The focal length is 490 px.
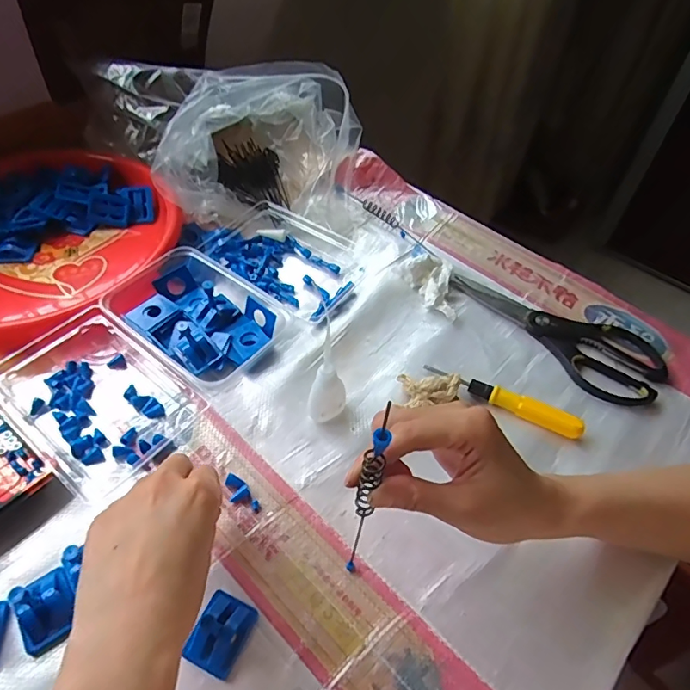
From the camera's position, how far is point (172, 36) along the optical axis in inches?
27.00

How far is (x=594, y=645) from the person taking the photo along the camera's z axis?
1.087 ft

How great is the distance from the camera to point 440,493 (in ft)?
0.911

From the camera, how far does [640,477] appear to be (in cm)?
33.9

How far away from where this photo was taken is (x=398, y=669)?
31.6 cm

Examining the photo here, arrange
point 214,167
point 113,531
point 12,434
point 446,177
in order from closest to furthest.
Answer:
point 113,531
point 12,434
point 214,167
point 446,177

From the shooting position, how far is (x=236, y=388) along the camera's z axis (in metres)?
0.454

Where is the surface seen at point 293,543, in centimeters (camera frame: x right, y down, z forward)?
(-3.8, 14.8, 36.6)

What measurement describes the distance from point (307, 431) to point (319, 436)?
0.012 metres

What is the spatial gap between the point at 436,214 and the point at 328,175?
14.7 cm

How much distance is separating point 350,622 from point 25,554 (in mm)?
240

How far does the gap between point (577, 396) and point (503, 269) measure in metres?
0.176

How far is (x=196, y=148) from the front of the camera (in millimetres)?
561

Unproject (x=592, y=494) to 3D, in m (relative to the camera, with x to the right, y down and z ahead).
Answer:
(0.159, 0.096, 0.315)

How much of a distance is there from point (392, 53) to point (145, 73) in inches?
40.39

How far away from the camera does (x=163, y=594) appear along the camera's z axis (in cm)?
24.9

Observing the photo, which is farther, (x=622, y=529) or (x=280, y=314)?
(x=280, y=314)

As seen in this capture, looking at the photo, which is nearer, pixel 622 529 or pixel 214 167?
pixel 622 529

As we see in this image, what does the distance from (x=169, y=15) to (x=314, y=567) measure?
2.340ft

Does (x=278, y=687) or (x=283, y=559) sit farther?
(x=283, y=559)

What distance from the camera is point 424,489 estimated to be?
276mm

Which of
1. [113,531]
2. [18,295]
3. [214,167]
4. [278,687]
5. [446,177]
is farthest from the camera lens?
[446,177]

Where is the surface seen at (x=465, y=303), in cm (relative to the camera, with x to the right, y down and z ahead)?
(12.9, -4.5, 52.5)
